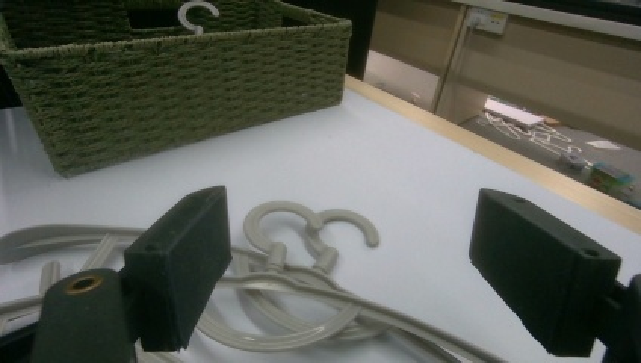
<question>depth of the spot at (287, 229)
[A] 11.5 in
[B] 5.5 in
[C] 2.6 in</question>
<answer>A</answer>
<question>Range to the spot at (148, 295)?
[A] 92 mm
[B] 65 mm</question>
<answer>B</answer>
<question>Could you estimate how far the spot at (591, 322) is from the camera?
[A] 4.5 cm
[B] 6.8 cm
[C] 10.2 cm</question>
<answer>B</answer>
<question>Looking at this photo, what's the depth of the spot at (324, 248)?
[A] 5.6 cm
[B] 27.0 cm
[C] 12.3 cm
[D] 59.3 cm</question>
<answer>B</answer>
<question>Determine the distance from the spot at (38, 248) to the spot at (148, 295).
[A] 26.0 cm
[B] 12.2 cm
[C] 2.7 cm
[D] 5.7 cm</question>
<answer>A</answer>
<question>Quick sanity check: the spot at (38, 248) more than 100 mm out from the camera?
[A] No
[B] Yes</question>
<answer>B</answer>
